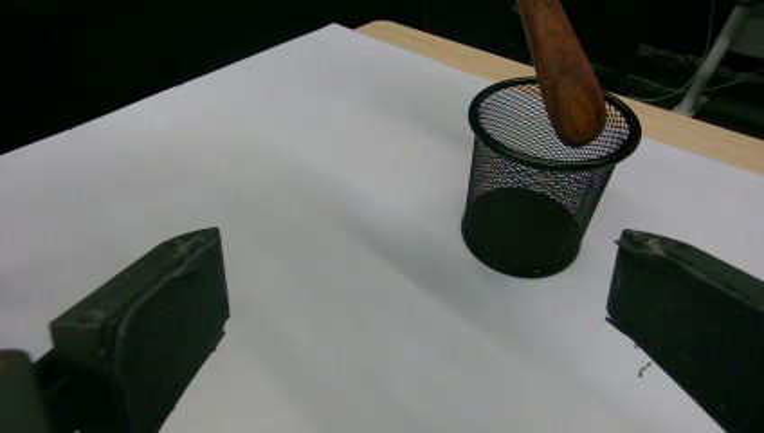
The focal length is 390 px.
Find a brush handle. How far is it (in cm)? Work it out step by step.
Position in the image: (572, 91)
Edges: (537, 77), (587, 60)
Apparent size = sqrt((587 - 537)^2 + (77 - 60)^2) = 53 px
Real size ≈ 2.3 cm
Depth = focal length * real size / apparent size = 390 * 2.3 / 53 = 16.9 cm
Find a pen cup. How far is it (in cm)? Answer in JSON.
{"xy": [539, 179], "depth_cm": 19.9}
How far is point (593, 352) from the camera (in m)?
0.22
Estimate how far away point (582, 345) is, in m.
0.22
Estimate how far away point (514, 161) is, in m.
0.20
